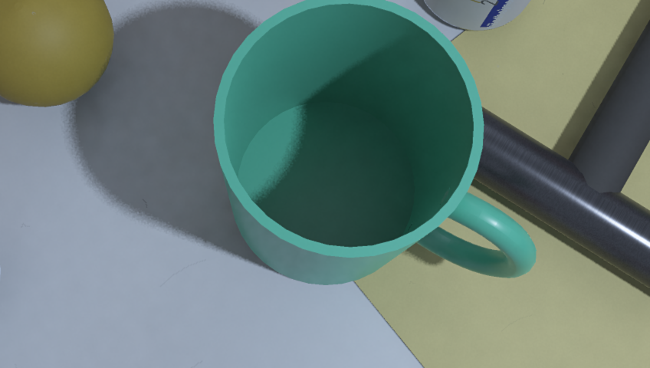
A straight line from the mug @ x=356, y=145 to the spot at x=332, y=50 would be 69 mm long.
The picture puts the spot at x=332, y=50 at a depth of 305 mm.
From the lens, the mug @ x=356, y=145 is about 366 mm away.
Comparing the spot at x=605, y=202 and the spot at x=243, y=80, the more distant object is the spot at x=605, y=202.
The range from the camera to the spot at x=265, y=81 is 307 mm.
